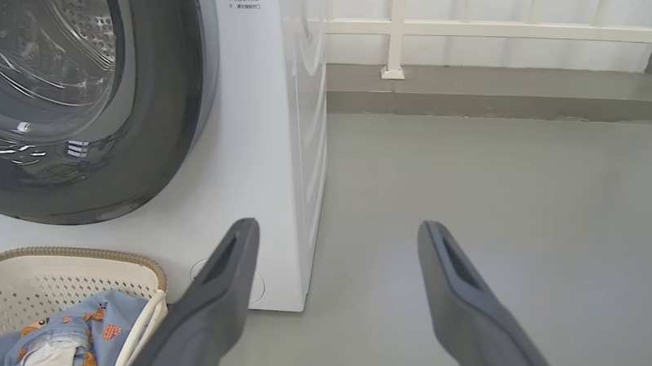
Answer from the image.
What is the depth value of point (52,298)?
571 millimetres
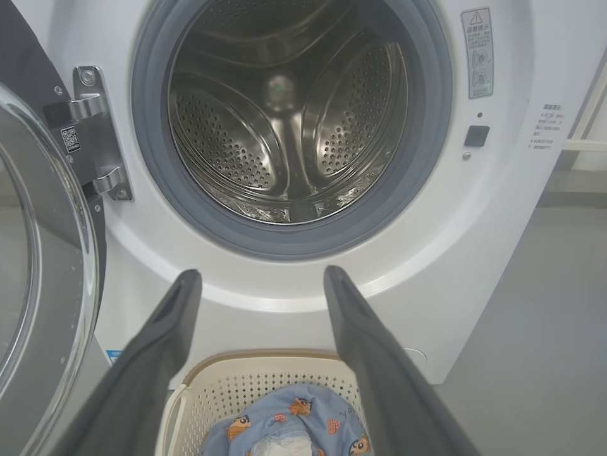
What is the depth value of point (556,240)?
1040 millimetres
